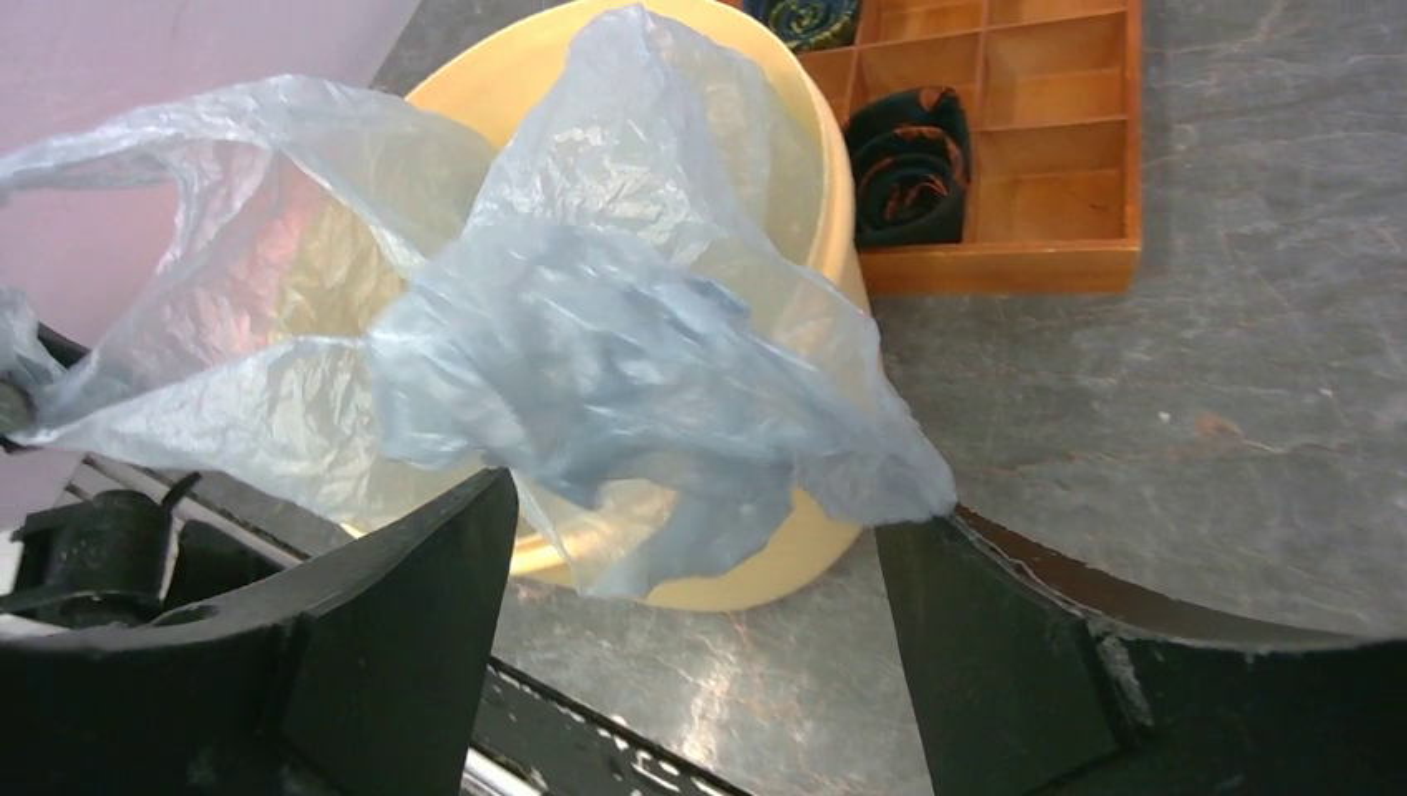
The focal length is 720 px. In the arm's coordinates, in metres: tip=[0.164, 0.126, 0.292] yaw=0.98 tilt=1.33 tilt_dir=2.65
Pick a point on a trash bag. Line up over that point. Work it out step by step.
Trash bag: pixel (407, 324)
Where the gripper would land: (692, 481)
Error right in the image: about -0.045 m
Error up in the image: about 0.025 m
Image right, in the arm's axes = (cos(yaw), sin(yaw)) = (cos(0.98), sin(0.98)) = (0.557, 0.830)
Image up, in the arm's axes = (-sin(yaw), cos(yaw)) = (-0.830, 0.557)
Move = error right * image right + error up * image up = -0.045 * (0.557, 0.830) + 0.025 * (-0.830, 0.557) = (-0.046, -0.023) m
Target = tip + move = (0.164, 0.126) + (-0.046, -0.023) = (0.118, 0.103) m
Length of the move = sqrt((-0.046)^2 + (-0.023)^2) = 0.051 m
Already lined up (within 0.02 m)? 0.051 >= 0.02, so no
